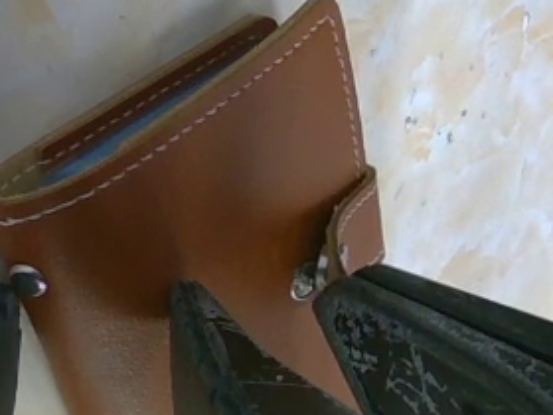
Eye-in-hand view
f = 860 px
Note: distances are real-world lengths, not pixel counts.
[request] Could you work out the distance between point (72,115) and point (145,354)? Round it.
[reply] Looks like 2 inches.
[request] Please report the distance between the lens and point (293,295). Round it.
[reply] The depth is 7 inches.
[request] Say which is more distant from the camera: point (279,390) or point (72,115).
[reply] Point (72,115) is the more distant one.
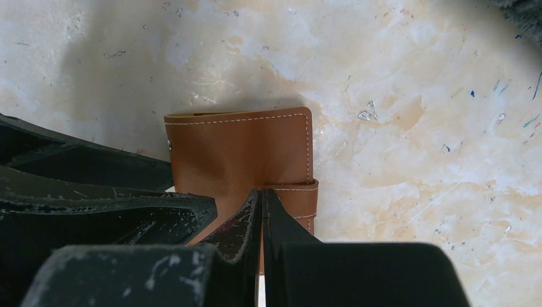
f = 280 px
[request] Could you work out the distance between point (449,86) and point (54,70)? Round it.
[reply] Looks like 9 inches.
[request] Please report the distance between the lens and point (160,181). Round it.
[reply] The depth is 6 inches.
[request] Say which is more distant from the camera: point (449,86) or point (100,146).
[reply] Point (449,86) is the more distant one.
